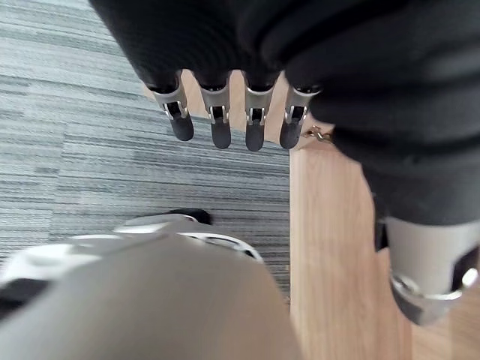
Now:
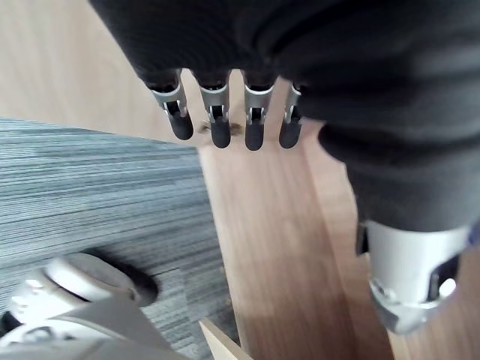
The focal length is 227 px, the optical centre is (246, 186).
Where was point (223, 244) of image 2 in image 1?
[294, 244]
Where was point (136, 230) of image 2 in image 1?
[224, 211]
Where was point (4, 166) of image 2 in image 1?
[143, 137]
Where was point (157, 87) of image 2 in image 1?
on the gripper
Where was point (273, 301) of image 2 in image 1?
[333, 314]
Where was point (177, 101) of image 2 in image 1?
on the gripper
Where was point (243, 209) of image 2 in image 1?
[321, 216]
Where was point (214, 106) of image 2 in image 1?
on the gripper
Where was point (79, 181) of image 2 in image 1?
[190, 159]
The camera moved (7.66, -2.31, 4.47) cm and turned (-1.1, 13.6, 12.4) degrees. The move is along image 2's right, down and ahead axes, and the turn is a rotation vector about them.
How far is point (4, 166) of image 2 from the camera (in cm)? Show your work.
In image 1: (143, 137)
Lens distortion: small
Without the rotation = (143, 137) rotated by (1.1, -13.6, -12.4) degrees = (58, 158)
Disparity in x = 58 − 4 = 54 px
Pixels from centre = 58 − 246 = -188 px
Depth = (focal length × move right − pixels from centre × move ahead) ÷ disparity = (227 × 7.66 − (-188) × 4.47) ÷ 54 = (1738.82 − (-840.36)) ÷ 54 = 2579.18 ÷ 54 = 47.8 cm
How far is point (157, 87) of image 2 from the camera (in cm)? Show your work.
In image 1: it moves with the camera, so can't triangulate
Estimated depth ≈ 10.7 cm
